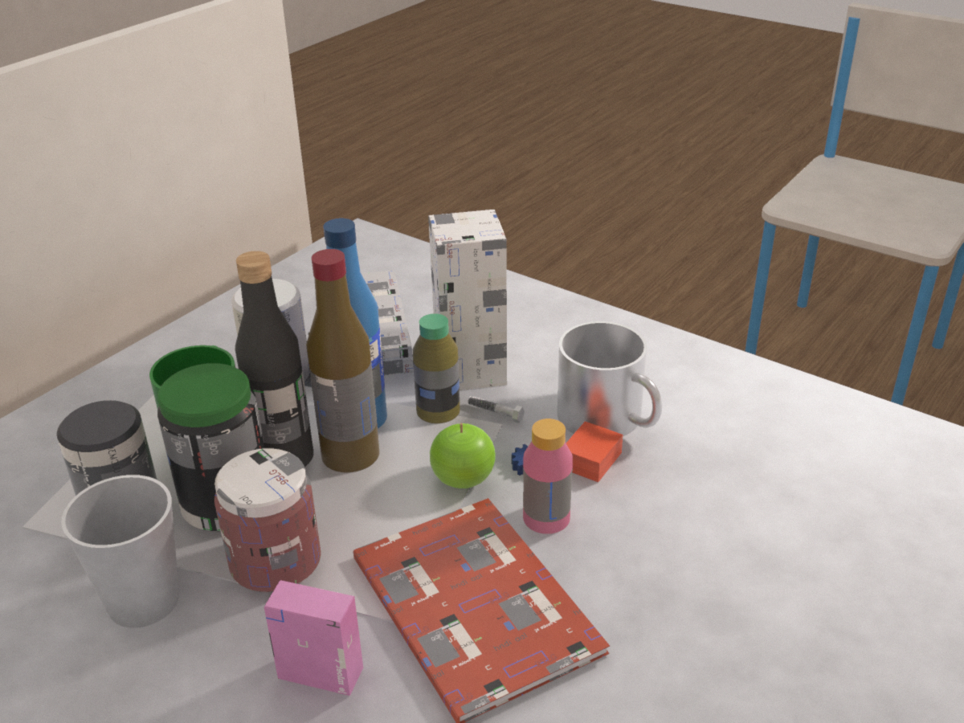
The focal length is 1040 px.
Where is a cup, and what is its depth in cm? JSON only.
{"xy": [135, 564], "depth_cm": 84.2}
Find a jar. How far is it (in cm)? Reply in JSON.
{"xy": [206, 433], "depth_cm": 91.3}
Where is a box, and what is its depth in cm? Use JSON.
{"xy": [391, 322], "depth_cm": 121.8}
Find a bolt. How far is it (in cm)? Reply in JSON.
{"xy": [498, 408], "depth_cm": 112.0}
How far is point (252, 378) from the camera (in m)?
0.986
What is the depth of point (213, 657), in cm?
86.5
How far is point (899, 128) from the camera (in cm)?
405.5
